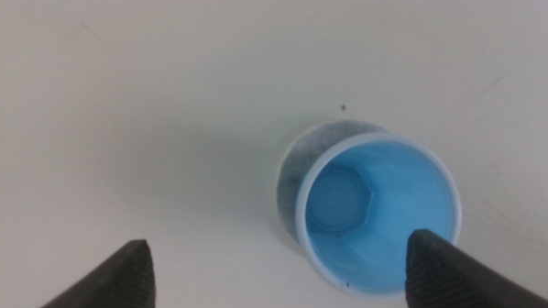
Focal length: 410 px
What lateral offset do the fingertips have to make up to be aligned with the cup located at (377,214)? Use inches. 2.5 right
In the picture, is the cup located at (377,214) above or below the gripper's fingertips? above
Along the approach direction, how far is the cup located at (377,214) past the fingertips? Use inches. 5.1
